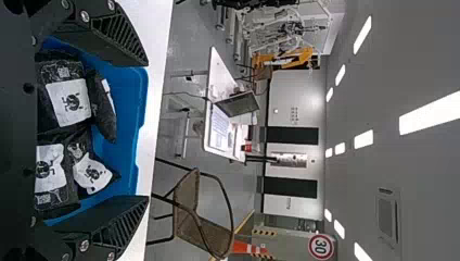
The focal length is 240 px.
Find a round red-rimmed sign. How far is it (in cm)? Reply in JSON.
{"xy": [320, 244], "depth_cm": 433.1}
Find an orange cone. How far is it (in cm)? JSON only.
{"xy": [243, 247], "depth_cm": 446.8}
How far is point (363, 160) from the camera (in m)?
5.02
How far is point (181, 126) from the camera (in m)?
2.54
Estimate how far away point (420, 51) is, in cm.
309.8
